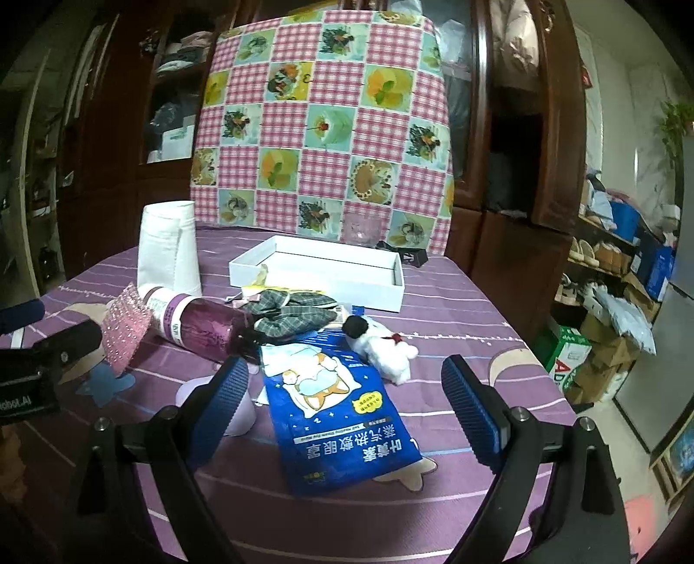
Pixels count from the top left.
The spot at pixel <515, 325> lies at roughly 0.79 meters from the camera.
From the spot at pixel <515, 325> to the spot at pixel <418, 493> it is 0.86 meters.
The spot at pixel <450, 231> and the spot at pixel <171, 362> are 0.71 meters apart.
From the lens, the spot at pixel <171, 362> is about 0.22 meters away.
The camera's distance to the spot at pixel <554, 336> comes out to 0.77 meters.
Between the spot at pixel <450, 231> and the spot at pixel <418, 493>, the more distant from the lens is the spot at pixel <450, 231>.
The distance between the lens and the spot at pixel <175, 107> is 0.66 meters.
